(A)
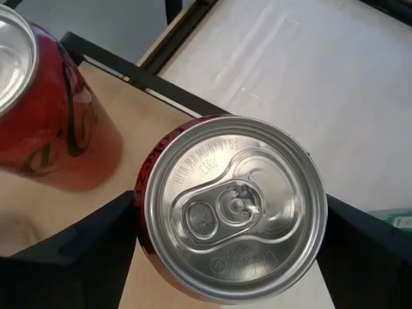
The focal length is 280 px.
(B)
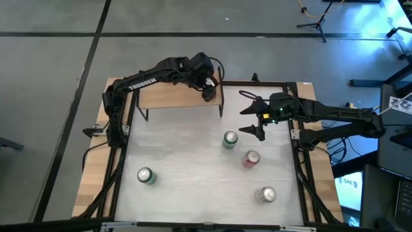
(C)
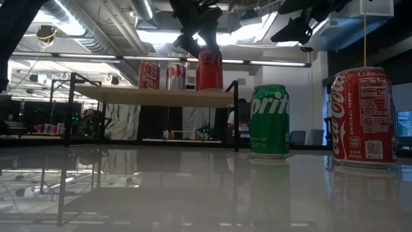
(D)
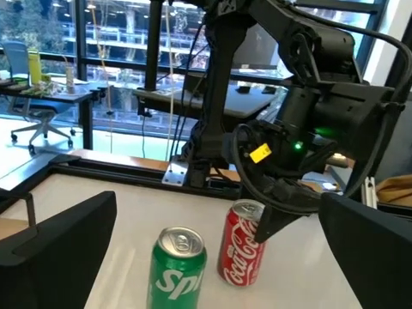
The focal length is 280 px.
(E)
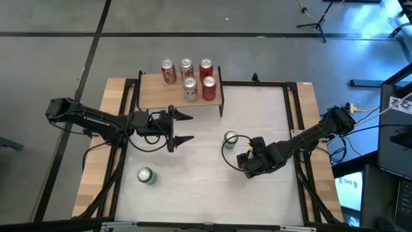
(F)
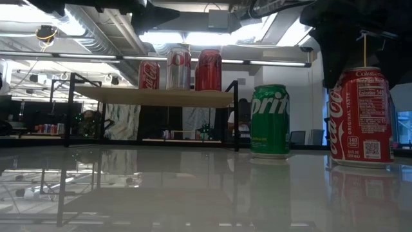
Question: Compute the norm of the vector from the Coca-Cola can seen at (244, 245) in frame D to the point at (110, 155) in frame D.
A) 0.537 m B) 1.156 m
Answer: A) 0.537 m

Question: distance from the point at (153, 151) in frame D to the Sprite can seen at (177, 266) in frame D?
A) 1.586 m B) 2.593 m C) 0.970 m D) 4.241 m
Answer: B) 2.593 m

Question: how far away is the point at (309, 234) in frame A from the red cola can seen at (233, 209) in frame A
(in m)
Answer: 0.023 m

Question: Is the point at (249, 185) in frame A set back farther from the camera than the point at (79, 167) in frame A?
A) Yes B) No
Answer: B) No

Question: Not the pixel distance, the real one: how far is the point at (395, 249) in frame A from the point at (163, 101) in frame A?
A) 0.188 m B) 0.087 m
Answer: A) 0.188 m

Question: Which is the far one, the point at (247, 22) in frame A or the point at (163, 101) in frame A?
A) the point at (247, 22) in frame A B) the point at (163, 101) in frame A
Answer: A) the point at (247, 22) in frame A

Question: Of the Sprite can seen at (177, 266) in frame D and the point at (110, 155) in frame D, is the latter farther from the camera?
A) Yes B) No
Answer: A) Yes

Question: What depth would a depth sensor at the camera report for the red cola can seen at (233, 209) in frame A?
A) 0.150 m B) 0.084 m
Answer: B) 0.084 m

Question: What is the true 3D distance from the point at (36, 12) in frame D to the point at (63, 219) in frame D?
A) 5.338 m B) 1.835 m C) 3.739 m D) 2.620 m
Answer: C) 3.739 m

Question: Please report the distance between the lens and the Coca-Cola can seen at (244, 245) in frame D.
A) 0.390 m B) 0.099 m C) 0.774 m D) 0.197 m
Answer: A) 0.390 m

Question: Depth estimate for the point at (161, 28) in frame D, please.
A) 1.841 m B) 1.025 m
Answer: B) 1.025 m

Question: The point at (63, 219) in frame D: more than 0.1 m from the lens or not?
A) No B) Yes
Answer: A) No

